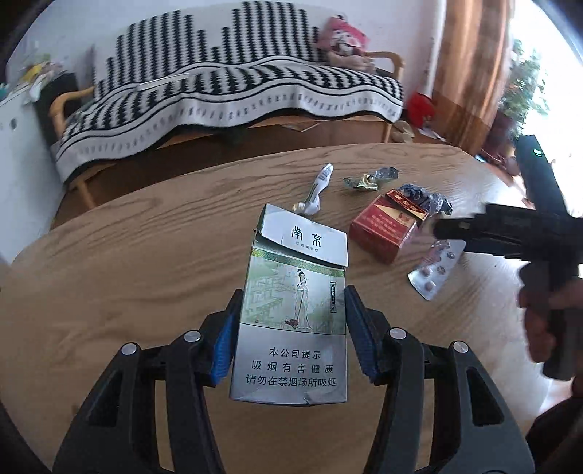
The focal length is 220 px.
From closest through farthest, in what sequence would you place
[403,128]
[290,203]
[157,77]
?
[290,203]
[157,77]
[403,128]

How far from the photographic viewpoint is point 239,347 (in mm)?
85

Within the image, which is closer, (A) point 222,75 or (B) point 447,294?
(B) point 447,294

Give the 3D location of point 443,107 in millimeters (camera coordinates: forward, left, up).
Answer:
(1509, -1442, 1234)

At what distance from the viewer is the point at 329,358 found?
9.3cm

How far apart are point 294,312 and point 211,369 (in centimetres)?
4.9

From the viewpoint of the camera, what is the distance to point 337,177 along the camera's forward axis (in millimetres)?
299

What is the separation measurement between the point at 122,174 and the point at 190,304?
1.375m

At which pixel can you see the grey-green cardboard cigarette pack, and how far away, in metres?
[292,314], 0.101 metres

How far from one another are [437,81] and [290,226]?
8.318ft

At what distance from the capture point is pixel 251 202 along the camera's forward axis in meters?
0.255

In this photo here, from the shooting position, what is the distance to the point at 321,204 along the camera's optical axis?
0.261m

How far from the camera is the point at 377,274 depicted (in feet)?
0.663

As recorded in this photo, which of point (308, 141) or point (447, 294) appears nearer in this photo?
point (447, 294)

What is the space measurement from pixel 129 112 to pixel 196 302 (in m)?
0.806

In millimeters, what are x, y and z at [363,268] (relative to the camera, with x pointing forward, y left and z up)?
(206, -68, -31)

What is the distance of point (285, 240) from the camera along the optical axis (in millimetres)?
117

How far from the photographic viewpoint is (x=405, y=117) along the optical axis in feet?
6.167
